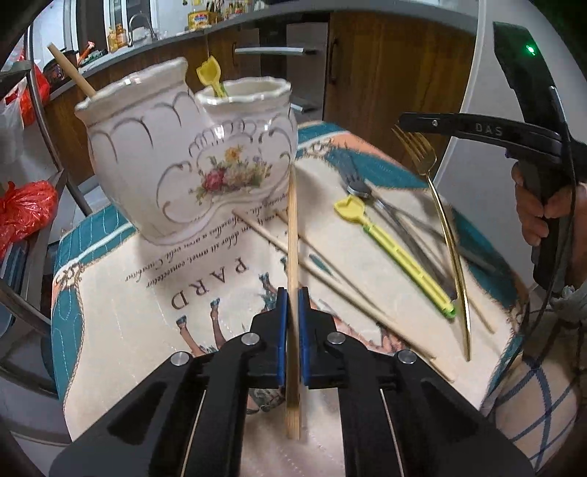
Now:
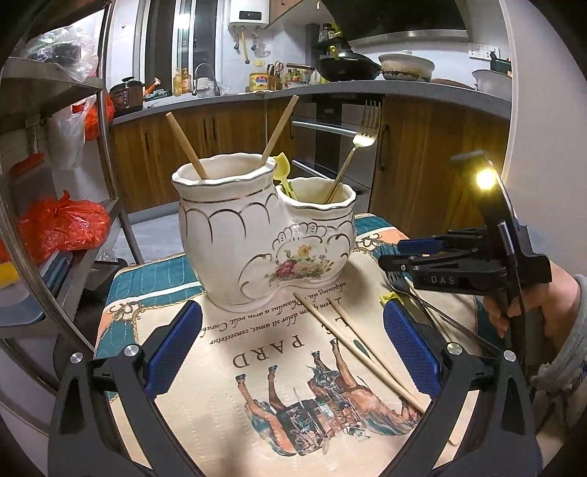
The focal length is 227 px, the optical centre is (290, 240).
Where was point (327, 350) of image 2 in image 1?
[278, 272]
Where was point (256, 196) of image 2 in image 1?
[160, 97]
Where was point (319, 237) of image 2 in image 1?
[249, 136]
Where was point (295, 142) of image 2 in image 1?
[239, 70]
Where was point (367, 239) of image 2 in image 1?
[317, 144]
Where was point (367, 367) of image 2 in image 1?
[329, 287]
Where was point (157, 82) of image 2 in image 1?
[91, 45]
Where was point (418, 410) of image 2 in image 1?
[402, 338]
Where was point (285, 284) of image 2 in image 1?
[221, 202]
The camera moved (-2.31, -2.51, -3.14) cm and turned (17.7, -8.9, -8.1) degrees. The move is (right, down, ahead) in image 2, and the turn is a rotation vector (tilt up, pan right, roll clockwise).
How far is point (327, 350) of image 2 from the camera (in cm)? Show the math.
In image 1: (278, 272)
Lens distortion: too large to triangulate
Depth: about 17.4 cm
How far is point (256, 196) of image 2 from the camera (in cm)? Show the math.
In image 1: (160, 97)
Lens distortion: too large to triangulate
Depth: about 15.6 cm
